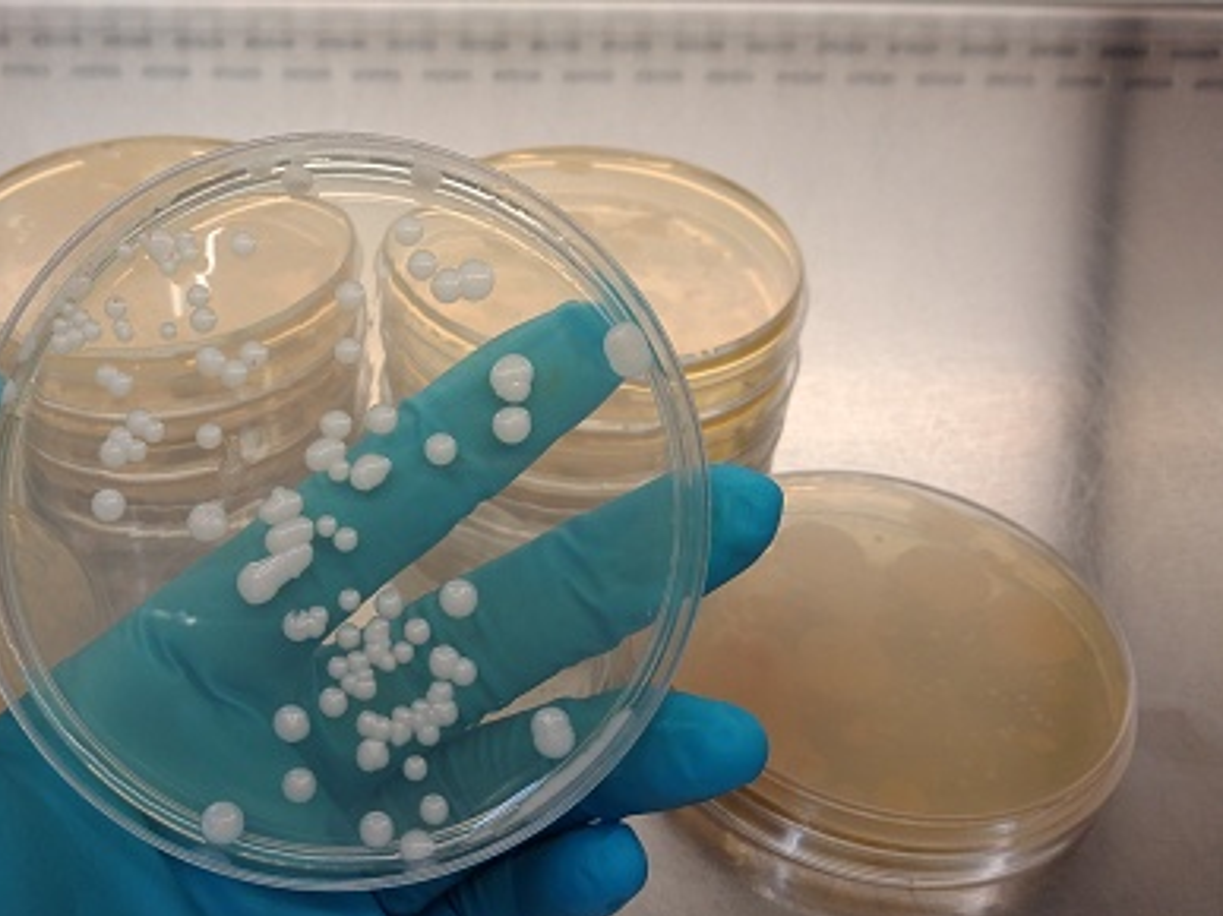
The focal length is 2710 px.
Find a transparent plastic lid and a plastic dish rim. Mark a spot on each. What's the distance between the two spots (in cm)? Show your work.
Transparent plastic lid: at (320, 519), depth ≈ 33.1 cm
Plastic dish rim: at (646, 671), depth ≈ 32.2 cm
Offset in the image plane ≈ 4.3 cm
Depth offset = 33.1 - 32.2 = 0.9 cm
Straight-line distance = √(offset in the image plane² + depth offset²) = √(4.3² + 0.9²) = 4.4 cm
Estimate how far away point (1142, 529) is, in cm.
40.0
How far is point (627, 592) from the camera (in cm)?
32.9
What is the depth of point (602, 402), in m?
0.335
